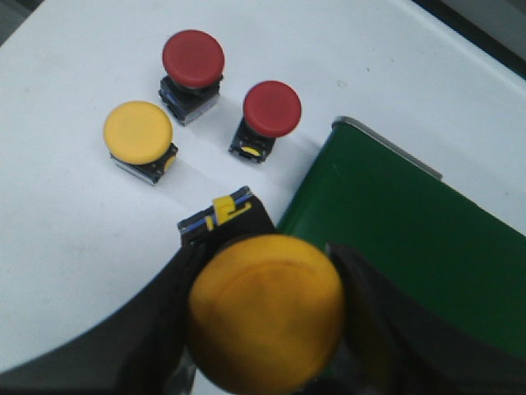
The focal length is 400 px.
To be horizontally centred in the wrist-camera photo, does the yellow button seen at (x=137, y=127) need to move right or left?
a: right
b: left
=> a
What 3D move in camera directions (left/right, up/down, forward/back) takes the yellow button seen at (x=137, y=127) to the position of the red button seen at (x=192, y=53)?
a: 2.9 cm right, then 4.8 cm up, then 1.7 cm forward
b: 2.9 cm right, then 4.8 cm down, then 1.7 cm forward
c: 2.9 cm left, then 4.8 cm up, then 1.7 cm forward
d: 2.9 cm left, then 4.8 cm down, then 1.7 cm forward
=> a
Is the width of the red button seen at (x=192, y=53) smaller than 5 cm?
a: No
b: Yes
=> b
